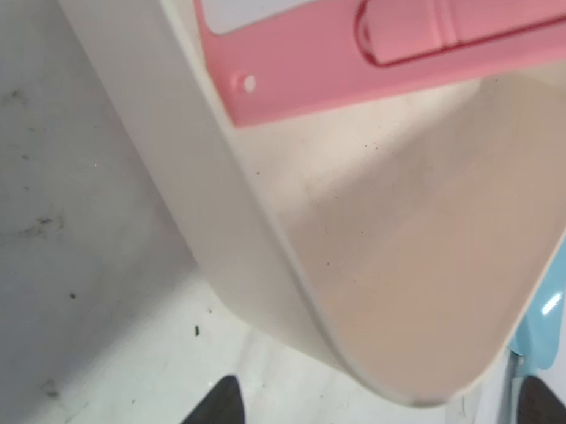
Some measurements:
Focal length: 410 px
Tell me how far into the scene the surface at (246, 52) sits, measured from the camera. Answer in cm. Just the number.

8.4

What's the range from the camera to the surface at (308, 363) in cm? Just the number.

17.2

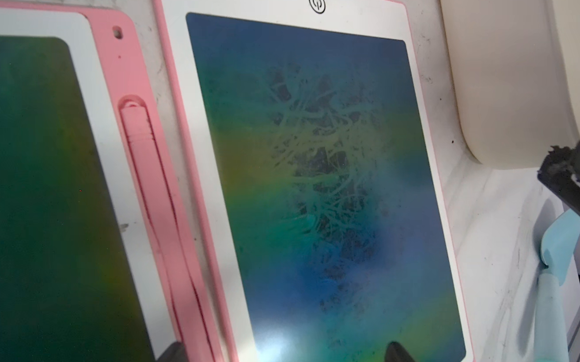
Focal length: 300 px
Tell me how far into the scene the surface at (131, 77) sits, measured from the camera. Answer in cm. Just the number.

12.2

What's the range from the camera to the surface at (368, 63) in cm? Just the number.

20.9

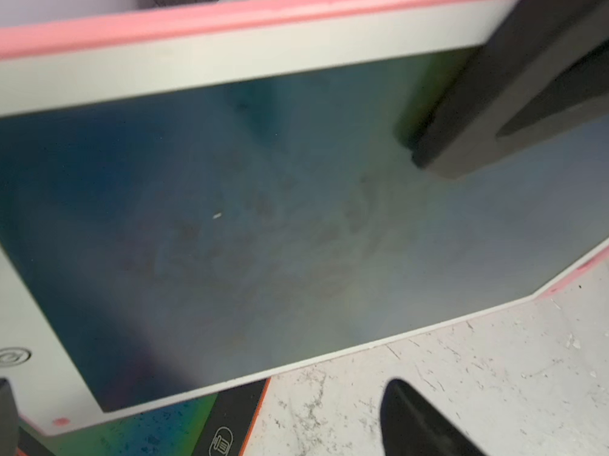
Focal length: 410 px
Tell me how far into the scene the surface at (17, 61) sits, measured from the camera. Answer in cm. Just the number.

5.2

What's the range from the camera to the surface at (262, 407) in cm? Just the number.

30.8

